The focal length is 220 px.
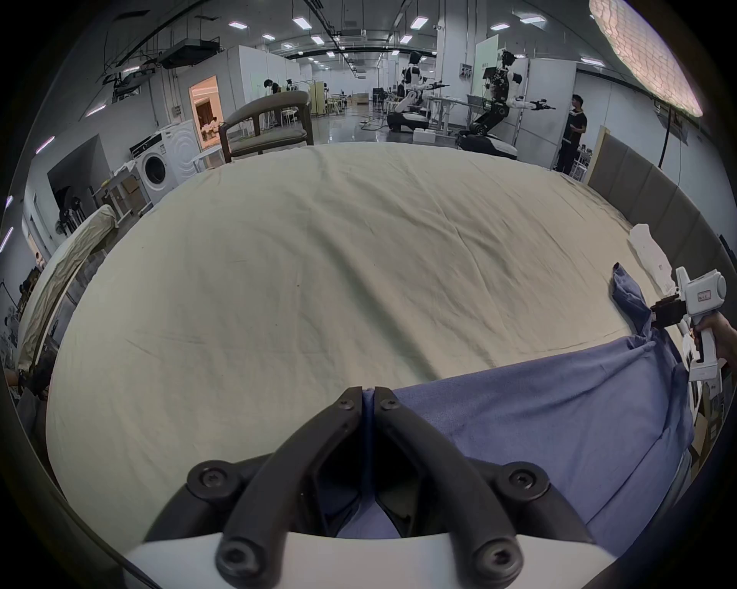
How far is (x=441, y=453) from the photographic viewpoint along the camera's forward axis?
57 mm

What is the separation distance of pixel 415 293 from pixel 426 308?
0.069 feet

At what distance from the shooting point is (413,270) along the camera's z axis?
0.238m

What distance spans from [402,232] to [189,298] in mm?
297

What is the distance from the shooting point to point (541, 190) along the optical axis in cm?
46.1

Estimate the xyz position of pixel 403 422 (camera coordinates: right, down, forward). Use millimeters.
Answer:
(14, 51, 76)

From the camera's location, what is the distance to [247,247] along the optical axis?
0.273 meters

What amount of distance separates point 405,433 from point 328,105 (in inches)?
311.91

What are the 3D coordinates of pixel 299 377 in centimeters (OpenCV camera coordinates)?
(-5.7, 6.8, 16.5)

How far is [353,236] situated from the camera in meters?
0.278

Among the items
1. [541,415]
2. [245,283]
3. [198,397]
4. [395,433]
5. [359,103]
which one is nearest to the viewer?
[395,433]

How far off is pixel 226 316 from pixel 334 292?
12.2cm

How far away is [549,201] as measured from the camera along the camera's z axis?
16.28 inches

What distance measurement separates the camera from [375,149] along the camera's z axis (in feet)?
1.906

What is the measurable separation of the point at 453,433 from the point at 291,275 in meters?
0.219

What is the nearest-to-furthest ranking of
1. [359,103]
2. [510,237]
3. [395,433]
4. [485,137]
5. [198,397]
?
[395,433], [198,397], [510,237], [485,137], [359,103]

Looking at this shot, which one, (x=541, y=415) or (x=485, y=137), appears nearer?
(x=541, y=415)

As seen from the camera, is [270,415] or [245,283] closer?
[270,415]

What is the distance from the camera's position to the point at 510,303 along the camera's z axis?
210 mm

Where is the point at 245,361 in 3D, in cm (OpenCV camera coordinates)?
(-11.1, 6.1, 17.2)

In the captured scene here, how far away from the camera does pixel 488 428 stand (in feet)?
0.414

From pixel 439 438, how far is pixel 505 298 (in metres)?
0.201

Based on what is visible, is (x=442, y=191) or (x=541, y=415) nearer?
(x=541, y=415)
